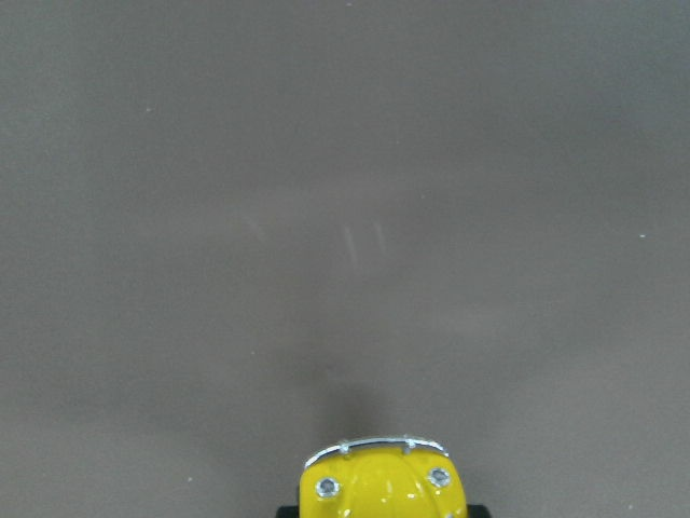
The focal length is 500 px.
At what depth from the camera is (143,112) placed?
18.9 cm

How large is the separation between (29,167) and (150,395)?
94 mm

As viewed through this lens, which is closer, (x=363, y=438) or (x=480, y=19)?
(x=363, y=438)

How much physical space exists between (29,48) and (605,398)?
0.26 meters

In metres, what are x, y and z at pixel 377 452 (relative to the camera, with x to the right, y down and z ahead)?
(0.009, 0.052, 0.137)

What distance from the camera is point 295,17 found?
0.657 ft

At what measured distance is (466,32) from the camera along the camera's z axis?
20.7cm

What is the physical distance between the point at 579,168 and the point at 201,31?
0.529 feet

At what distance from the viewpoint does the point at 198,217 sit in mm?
187

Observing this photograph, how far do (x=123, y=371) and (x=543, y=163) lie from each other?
0.592 ft

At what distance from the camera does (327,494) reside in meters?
0.13

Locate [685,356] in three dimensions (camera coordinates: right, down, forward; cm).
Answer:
(13.7, 3.9, 20.1)

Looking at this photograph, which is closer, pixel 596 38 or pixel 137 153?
pixel 137 153

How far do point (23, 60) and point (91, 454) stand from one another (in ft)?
0.48

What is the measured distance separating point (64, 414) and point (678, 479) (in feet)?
0.76

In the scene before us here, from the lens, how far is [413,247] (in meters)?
0.20

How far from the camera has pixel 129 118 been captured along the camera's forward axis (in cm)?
18.9

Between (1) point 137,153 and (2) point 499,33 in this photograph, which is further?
(2) point 499,33

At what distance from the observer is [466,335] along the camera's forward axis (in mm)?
193

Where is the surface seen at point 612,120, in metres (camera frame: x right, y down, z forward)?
(0.112, -0.059, 0.210)

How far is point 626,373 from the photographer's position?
0.20 meters
